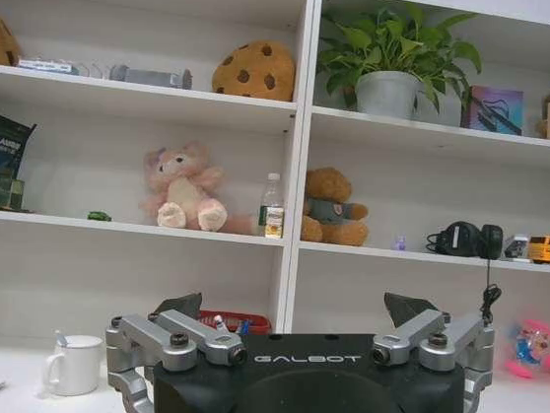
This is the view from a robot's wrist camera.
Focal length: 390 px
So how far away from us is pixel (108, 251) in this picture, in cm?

112.4cm

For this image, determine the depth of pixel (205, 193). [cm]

107.5cm

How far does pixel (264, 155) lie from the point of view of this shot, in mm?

1201mm

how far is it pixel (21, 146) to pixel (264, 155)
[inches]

28.0in

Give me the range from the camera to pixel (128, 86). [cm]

93.5cm

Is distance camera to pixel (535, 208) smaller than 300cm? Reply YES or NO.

YES

